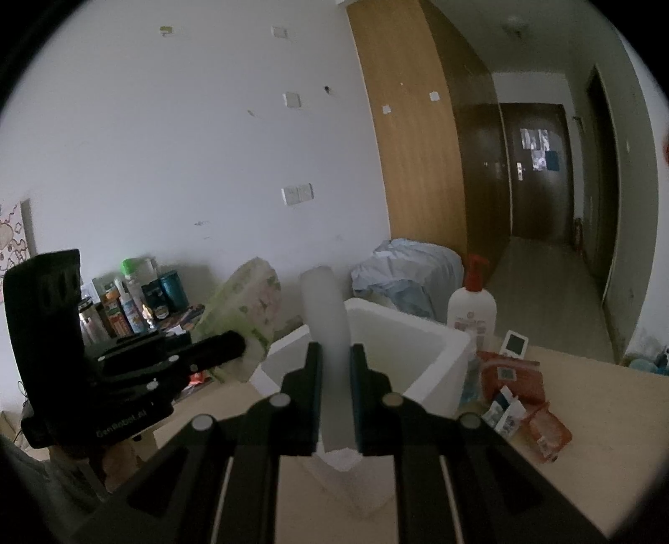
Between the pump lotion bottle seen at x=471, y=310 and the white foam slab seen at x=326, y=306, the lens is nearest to the white foam slab.
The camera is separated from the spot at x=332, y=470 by 14.9 centimeters.
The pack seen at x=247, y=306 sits 16.1 centimeters from the camera.
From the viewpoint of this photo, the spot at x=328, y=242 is 144.5 centimeters away.
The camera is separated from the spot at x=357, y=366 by 9.9 centimeters.
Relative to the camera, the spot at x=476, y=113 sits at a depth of 150.4 centimeters.
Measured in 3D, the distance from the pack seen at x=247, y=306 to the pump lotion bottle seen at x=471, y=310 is 31.2 centimeters.
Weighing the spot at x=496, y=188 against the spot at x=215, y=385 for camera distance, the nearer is the spot at x=215, y=385.
